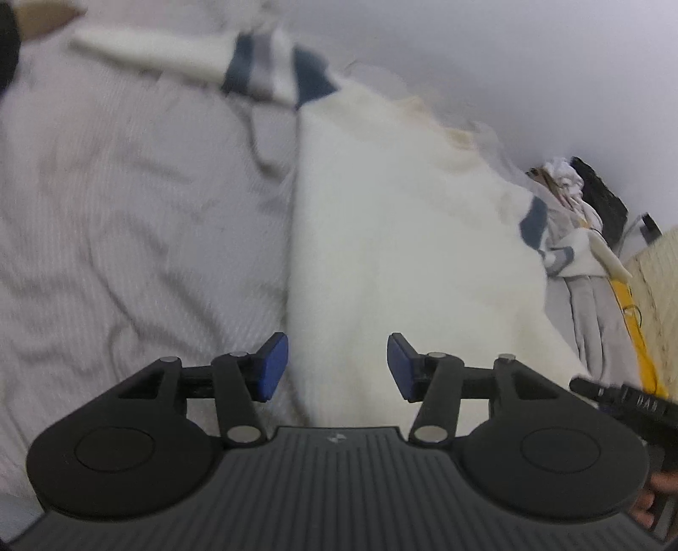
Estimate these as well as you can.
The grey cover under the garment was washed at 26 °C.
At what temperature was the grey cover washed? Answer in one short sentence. The grey cover was washed at 26 °C.
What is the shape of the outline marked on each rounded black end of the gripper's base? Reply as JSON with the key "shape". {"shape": "oval"}
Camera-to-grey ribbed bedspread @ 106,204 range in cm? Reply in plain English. About 23.7 cm.
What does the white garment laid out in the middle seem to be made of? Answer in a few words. Soft knitted fabric
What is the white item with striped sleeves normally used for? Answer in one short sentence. It is worn on the upper body as clothing.
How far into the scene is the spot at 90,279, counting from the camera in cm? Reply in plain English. Roughly 19.2 cm from the viewpoint.
